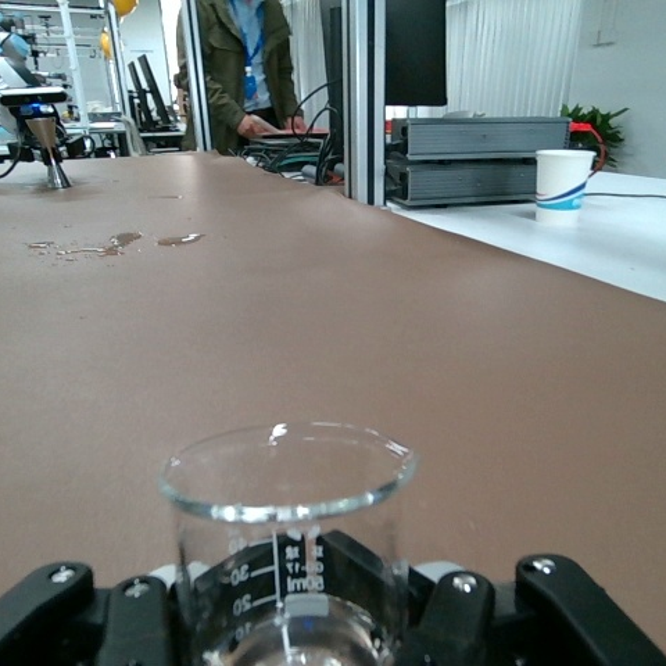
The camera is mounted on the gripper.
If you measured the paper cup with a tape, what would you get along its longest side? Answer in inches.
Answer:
Lengthwise, the paper cup comes in at around 3.4 in.
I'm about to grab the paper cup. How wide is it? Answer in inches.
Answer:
The real width of the paper cup is roughly 2.2 in.
